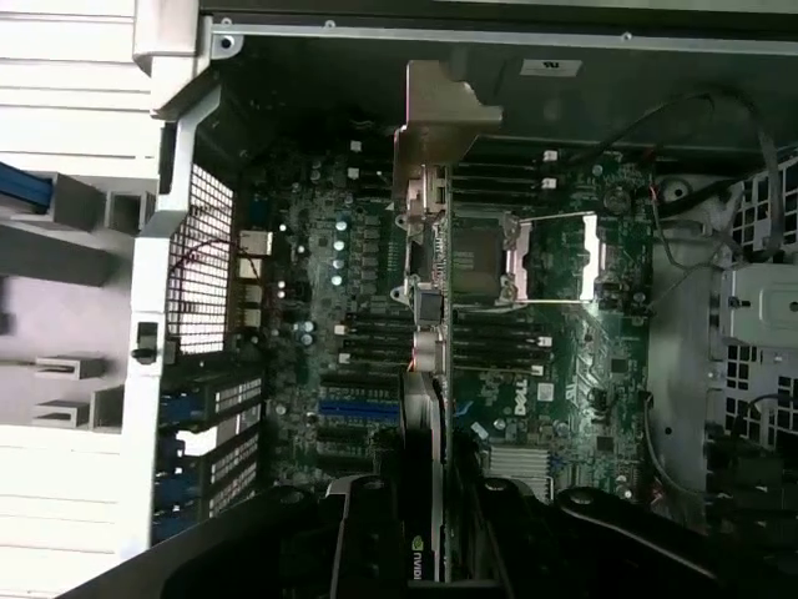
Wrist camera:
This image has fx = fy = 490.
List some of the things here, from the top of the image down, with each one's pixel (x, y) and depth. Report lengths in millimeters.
- gray plastic part: [76, 205], 380 mm
- gray plastic part: [127, 214], 372 mm
- gray plastic part: [23, 253], 310 mm
- green motherboard: [551, 276], 367 mm
- gray plastic part: [759, 302], 283 mm
- gray plastic part: [55, 367], 372 mm
- gray plastic part: [106, 406], 360 mm
- gray plastic part: [56, 413], 374 mm

